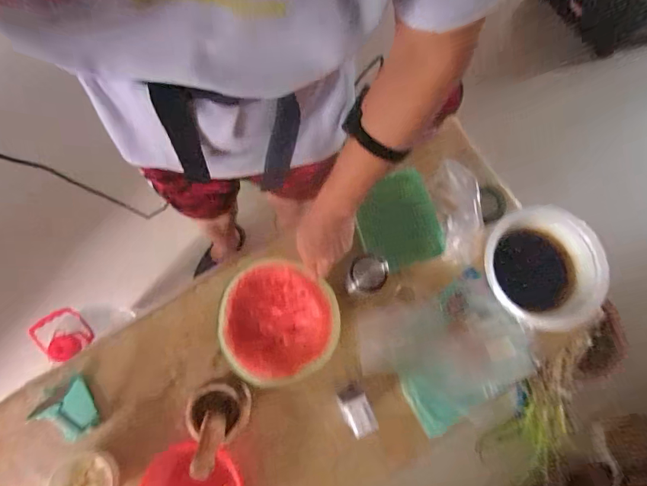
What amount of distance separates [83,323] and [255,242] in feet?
1.75

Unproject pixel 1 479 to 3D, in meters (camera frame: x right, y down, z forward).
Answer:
(-0.579, 0.424, 0.707)

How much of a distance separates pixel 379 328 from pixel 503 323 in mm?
252

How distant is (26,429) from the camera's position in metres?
0.73

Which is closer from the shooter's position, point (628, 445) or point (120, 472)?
point (120, 472)

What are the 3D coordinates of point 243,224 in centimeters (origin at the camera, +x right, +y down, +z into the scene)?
(-26.5, -6.2, 129.8)

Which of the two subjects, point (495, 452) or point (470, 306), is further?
point (495, 452)

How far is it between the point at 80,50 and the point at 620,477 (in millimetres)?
1535

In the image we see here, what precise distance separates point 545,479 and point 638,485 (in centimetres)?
23.5

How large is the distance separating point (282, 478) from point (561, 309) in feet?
2.16

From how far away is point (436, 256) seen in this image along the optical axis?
77.9cm

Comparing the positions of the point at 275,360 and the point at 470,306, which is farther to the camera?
the point at 470,306

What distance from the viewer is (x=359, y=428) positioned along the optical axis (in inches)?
25.03

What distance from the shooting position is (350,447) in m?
0.74

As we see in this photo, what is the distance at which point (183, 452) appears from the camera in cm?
71.4

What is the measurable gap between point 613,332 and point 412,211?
0.73 meters

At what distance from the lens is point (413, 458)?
729 mm

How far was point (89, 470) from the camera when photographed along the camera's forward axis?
0.71 metres

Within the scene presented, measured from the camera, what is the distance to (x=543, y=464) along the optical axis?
1118 millimetres

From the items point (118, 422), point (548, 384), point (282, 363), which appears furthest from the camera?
point (548, 384)

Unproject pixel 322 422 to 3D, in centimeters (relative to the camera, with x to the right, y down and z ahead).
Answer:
(-0.3, 34.4, 75.5)

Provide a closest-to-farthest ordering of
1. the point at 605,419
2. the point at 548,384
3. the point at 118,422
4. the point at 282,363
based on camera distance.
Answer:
1. the point at 282,363
2. the point at 118,422
3. the point at 548,384
4. the point at 605,419

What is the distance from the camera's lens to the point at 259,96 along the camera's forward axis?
340 millimetres
